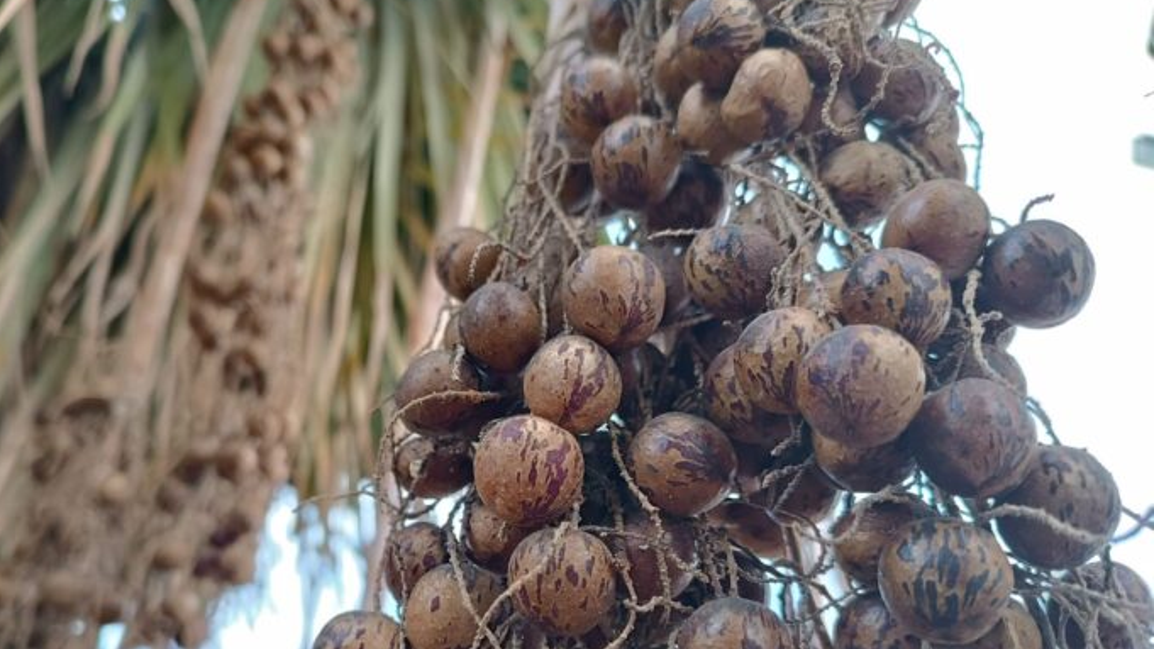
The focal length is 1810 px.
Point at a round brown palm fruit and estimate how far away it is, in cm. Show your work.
Location: (975, 438)
Edges: (910, 429), (1036, 446)
Size in pixels = √((1036 − 910)² + (446 − 429)²) = 127 px
Actual size ≈ 2.0 cm
Distance = focal length × actual size ÷ size in pixels = 1810 × 2.0 ÷ 127 = 28.5 cm
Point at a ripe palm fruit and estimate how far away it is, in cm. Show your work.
Location: (946, 580)
Edges: (880, 560), (1009, 600)
Size in pixels = √((1009 − 880)² + (600 − 560)²) = 135 px
Actual size ≈ 2.1 cm
Distance = focal length × actual size ÷ size in pixels = 1810 × 2.1 ÷ 135 = 28.2 cm
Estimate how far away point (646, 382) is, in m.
0.32
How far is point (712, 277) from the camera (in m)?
0.30
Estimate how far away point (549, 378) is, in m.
0.29
